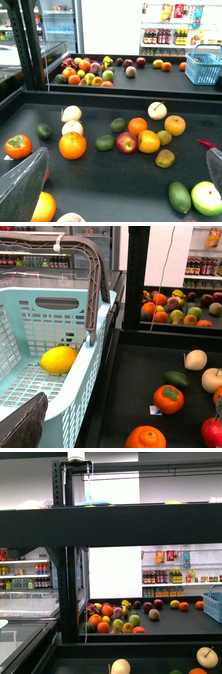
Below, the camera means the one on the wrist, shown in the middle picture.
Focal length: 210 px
### Looking at the image, is the lemon at (58, 359) situated on the gripper's left or right?
left

### How far should I advance the hand so its fingertips are level with the lemon at (58, 359)?
~0.336 metres

